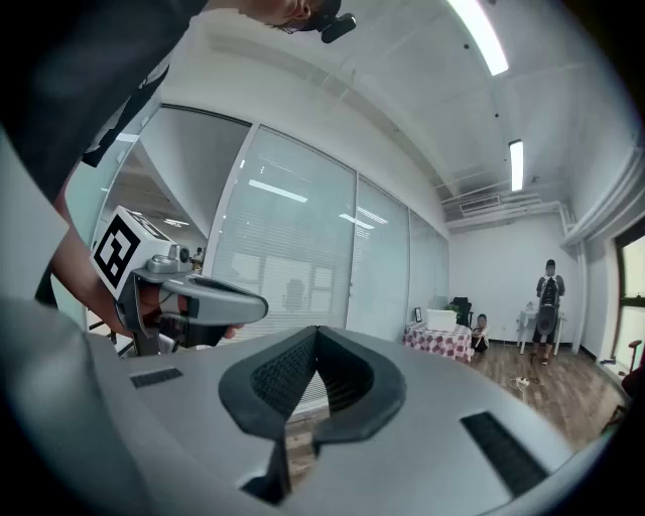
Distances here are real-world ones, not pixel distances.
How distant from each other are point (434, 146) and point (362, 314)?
9.555 feet

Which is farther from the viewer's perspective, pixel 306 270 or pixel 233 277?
pixel 306 270

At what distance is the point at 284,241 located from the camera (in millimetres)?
1111

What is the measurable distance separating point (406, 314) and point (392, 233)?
1.163 metres

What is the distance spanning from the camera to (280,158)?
44.45 inches

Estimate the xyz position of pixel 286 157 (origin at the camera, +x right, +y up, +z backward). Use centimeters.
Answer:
(-29.2, 83.4, -115.6)

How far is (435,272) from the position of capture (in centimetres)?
256.5

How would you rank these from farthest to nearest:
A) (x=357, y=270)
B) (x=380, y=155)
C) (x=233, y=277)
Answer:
(x=380, y=155), (x=357, y=270), (x=233, y=277)

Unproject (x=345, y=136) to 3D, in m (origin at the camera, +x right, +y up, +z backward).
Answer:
(0.296, 1.453, -1.576)

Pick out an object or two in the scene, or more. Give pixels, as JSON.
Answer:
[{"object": "standing person", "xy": [546, 308]}]

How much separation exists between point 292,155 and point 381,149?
1564mm

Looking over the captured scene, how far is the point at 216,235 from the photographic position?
0.845 metres

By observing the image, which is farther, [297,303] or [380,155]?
[380,155]

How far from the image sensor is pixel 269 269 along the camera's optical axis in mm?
1037

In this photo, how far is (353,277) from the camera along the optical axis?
1.426m

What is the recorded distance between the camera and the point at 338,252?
135.4 cm

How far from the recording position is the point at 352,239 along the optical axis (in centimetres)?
146.0

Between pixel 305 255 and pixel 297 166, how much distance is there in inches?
30.46
